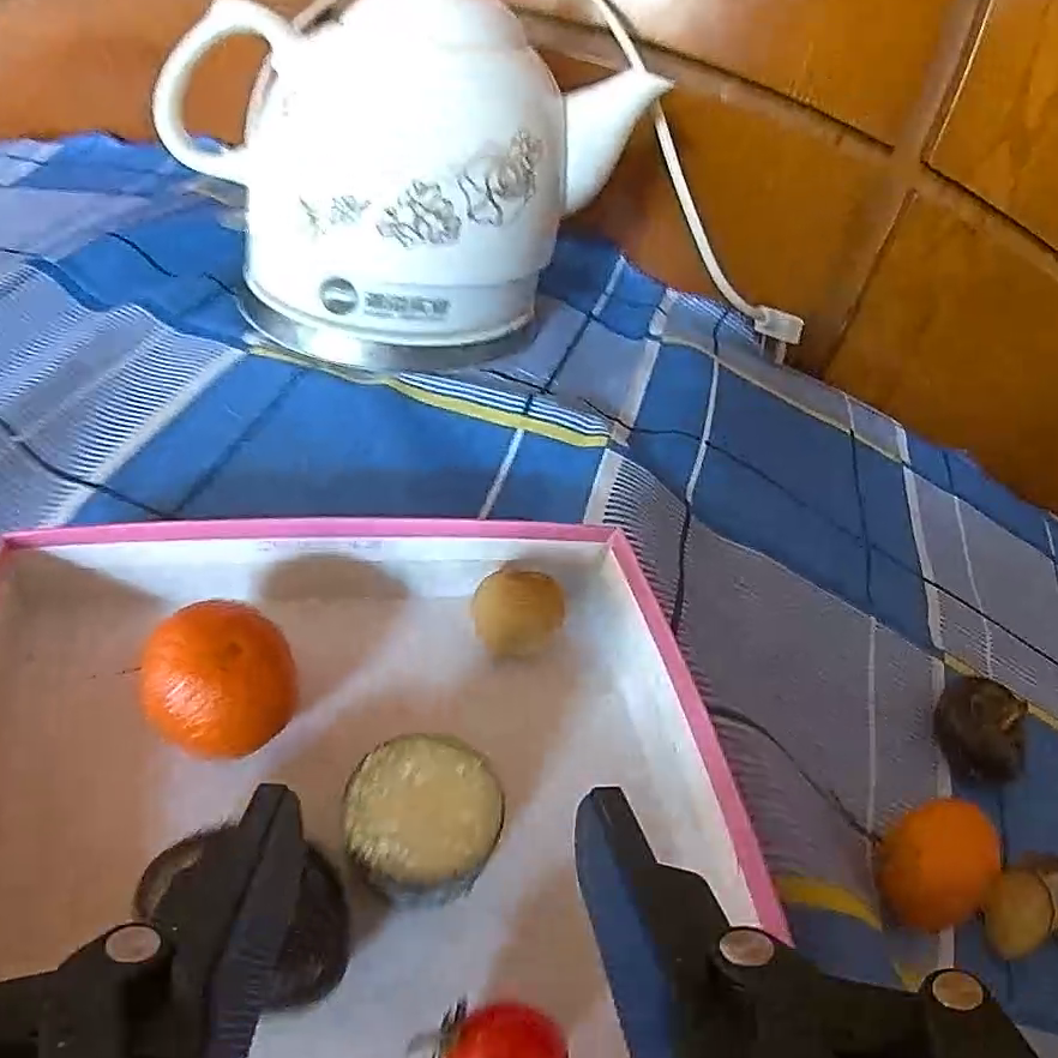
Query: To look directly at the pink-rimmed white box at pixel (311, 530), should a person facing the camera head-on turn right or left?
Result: right
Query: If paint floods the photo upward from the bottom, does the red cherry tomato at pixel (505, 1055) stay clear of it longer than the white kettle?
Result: no
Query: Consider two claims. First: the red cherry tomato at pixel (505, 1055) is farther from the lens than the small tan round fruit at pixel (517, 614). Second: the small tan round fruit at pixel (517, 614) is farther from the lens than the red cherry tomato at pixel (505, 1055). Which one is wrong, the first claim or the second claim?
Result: the first claim
